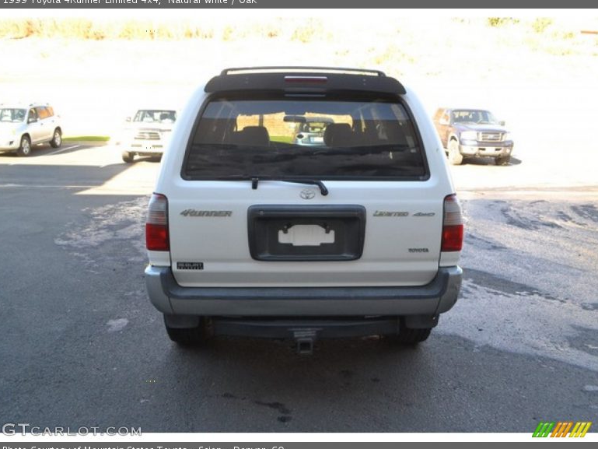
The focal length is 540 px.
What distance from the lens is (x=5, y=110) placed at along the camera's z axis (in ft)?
63.7

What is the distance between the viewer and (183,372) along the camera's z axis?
3951mm

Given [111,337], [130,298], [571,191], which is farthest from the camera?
[571,191]

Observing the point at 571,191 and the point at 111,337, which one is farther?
the point at 571,191

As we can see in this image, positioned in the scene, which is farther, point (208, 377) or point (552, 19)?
point (552, 19)

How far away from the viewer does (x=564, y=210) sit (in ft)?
34.0

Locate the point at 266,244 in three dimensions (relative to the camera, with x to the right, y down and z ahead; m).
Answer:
(-0.20, 0.13, 3.34)

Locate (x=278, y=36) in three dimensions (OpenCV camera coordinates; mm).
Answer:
(-1648, -15296, 44020)

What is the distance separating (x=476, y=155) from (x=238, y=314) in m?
15.3

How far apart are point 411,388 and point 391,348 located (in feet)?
2.26

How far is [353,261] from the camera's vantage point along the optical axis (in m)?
3.38

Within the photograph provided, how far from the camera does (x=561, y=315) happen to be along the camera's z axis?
517cm

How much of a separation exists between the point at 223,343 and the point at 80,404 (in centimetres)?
128

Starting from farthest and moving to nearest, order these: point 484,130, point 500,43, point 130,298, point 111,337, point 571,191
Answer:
point 500,43
point 484,130
point 571,191
point 130,298
point 111,337

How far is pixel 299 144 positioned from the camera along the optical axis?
3.64m

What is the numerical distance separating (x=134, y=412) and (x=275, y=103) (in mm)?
2195

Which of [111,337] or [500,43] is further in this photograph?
[500,43]

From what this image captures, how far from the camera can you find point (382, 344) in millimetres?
4488

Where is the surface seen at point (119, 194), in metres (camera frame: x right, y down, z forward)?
(-3.90, -0.66, 11.74)

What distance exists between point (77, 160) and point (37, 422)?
16.1m

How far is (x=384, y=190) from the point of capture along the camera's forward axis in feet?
10.9

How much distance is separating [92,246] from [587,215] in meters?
8.52

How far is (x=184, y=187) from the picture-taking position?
330 centimetres
